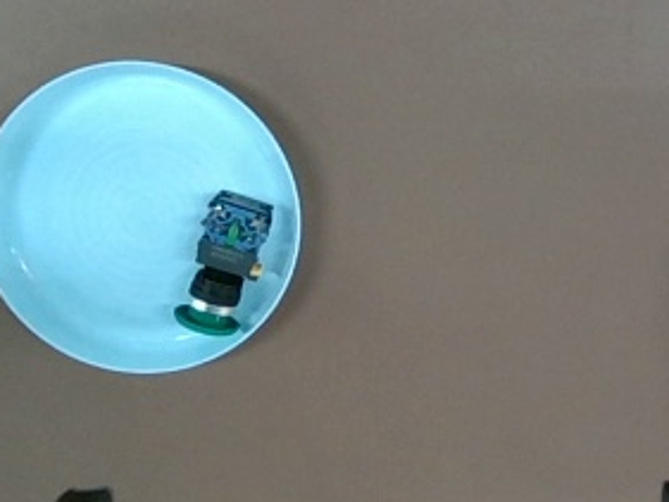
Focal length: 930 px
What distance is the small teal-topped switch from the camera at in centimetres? 53.7
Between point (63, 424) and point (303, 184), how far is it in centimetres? 21.3
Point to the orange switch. Can't see any orange switch
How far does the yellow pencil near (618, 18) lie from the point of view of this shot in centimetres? Not in the image
